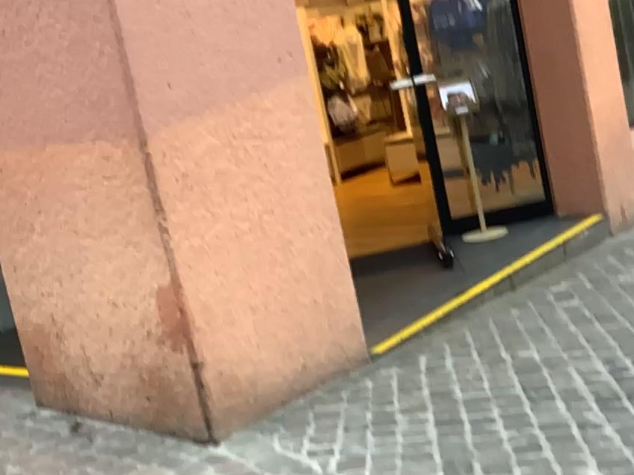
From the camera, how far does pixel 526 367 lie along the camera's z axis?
14.5 feet

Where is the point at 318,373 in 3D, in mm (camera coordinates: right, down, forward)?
(8, 510, 4512)

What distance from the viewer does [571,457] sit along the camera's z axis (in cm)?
351

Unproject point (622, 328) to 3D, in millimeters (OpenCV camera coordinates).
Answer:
(1194, 359, 4807)

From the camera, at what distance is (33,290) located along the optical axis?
446 cm

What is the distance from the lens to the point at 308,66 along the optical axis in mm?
4656

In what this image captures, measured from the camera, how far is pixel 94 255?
4.14m

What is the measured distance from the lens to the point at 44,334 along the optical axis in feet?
14.7

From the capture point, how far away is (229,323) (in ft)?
13.5

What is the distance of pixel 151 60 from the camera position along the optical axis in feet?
12.9

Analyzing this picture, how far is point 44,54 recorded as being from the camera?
4.02 metres
